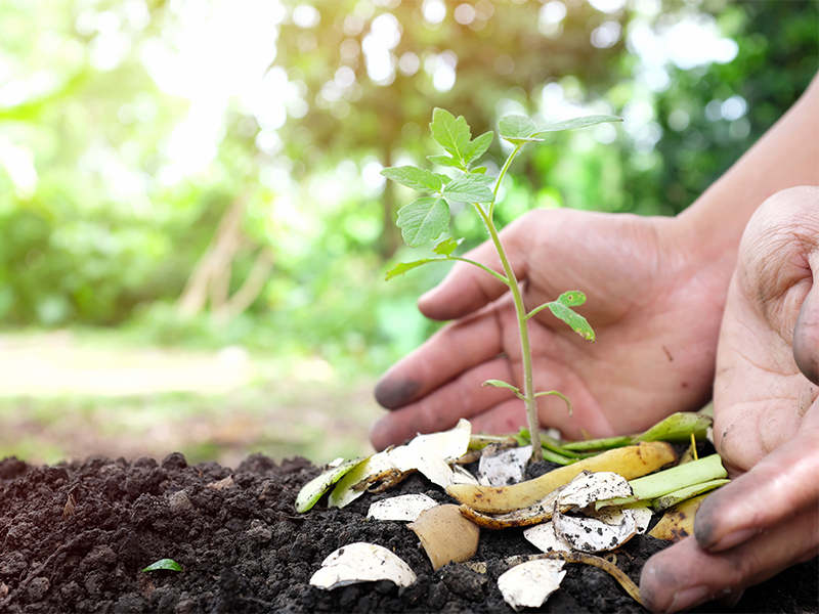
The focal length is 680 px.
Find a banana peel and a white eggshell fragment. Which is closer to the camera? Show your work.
Banana peel: at (561, 476), depth ≈ 32.1 cm
White eggshell fragment: at (361, 567), depth ≈ 25.9 cm
Comparison: 25.9 < 32.1
Closer to the camera: white eggshell fragment
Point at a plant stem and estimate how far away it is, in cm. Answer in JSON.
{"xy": [521, 317], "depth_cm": 32.9}
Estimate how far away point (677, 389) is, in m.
0.440
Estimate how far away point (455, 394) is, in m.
0.489
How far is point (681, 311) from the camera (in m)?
0.444
